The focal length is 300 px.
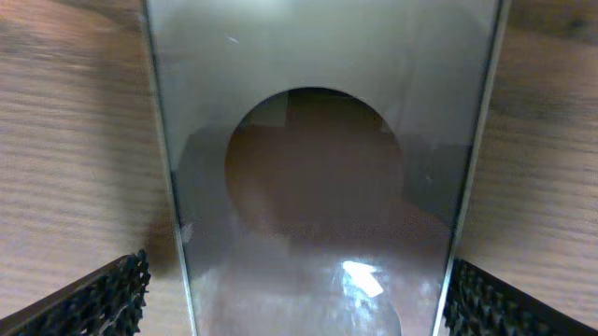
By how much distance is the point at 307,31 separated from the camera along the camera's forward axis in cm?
7.1

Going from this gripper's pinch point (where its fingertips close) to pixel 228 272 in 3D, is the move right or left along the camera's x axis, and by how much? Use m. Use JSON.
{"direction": "left", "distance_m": 0.022}

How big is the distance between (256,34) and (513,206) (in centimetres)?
8.6

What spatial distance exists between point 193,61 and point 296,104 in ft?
0.09

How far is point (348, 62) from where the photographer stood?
0.240ft

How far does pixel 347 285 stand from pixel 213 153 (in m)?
0.06

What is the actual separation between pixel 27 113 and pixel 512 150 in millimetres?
136

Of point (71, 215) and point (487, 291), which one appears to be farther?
point (71, 215)

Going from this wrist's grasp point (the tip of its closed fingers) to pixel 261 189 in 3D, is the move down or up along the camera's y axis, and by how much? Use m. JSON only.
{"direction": "up", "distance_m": 0.028}

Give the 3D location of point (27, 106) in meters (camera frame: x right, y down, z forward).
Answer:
(-0.077, -0.017, 0.085)

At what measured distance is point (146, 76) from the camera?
0.263 ft

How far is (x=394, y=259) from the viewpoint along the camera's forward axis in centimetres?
9.0

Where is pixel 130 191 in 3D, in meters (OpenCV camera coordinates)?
(-0.052, 0.007, 0.092)

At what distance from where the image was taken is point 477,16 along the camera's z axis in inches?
2.71

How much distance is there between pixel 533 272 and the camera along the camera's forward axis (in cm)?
9.5

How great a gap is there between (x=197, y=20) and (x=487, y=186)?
0.292 ft

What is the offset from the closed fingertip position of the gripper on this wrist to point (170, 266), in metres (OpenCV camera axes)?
(-0.043, -0.001, 0.006)

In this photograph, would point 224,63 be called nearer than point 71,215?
Yes

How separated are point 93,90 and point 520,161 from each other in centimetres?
11.9

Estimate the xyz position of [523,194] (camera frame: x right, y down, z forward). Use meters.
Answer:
(0.064, 0.008, 0.087)

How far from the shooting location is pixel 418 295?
0.308ft

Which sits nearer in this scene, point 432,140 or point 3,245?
point 432,140

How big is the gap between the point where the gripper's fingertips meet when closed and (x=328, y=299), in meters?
0.01

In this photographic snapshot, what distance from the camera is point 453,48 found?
0.07m

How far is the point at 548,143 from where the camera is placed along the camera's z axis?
81 millimetres
